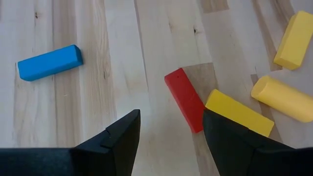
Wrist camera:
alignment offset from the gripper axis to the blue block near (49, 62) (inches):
left by 6 / up by 1
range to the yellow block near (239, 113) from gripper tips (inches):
4
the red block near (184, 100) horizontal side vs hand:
right
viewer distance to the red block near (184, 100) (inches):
7
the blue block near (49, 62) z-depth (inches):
8
